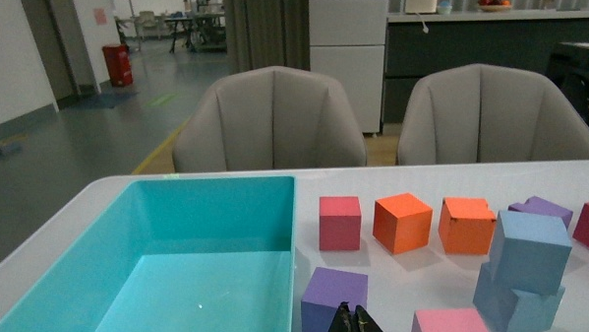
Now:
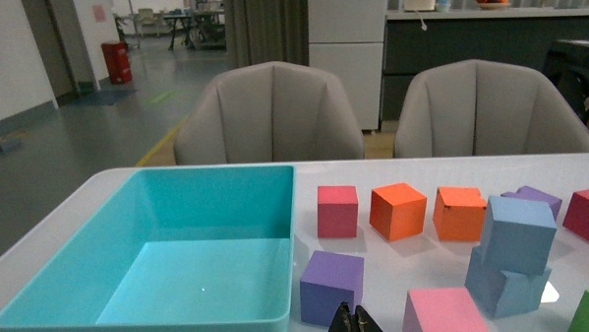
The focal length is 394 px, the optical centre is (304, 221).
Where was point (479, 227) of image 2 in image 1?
[487, 240]
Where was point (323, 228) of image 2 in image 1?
[324, 240]
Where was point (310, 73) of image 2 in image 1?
[311, 78]
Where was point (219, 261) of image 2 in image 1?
[218, 276]
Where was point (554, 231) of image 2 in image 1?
[569, 249]
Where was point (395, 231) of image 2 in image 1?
[400, 243]
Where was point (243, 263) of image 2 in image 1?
[242, 278]
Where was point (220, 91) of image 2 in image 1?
[220, 96]
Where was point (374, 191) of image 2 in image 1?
[377, 202]
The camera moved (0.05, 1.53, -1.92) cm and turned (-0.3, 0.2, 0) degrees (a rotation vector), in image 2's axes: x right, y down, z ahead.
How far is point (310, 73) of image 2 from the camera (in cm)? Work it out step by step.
Same point in image 1: (311, 78)
Lens distortion: small
Without the rotation = (311, 78) rotated by (0.3, -0.2, 0) degrees = (310, 76)
Parallax in y = 76 − 73 = 3 px, too small to triangulate
Depth ≈ 102.4 cm
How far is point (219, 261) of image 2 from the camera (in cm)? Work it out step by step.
Same point in image 1: (218, 276)
Lens distortion: small
Without the rotation = (218, 276) rotated by (0.3, -0.2, 0) degrees = (217, 274)
Parallax in y = 274 − 261 = 13 px
Pixels from centre = 274 − 221 = 53 px
Depth = (focal length × move down − pixels from centre × move ahead) ÷ parallax = (394 × 1.53 − 53 × (-1.92)) ÷ 13 = (602.82 − (-101.76)) ÷ 13 = 704.58 ÷ 13 = 54.2 cm
